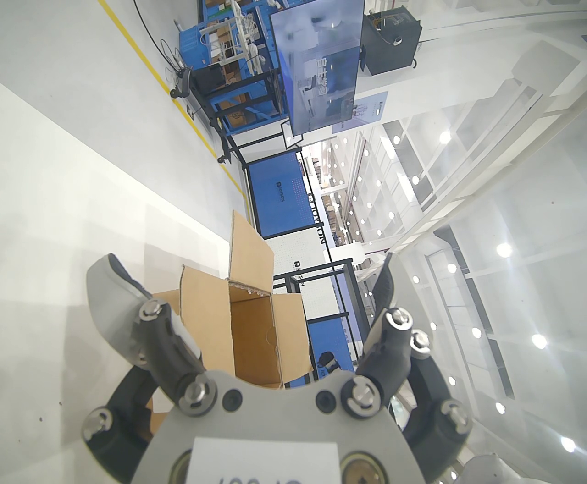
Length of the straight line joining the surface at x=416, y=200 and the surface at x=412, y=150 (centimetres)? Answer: About 111.9 centimetres.
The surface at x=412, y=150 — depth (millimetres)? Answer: About 4577 millimetres.
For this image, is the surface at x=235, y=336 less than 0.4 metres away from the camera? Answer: No.
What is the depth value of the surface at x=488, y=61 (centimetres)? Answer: About 280.4 centimetres.
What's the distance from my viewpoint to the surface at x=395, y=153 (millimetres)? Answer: About 4895 millimetres.
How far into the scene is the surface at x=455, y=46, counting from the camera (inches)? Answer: About 113.9 inches.
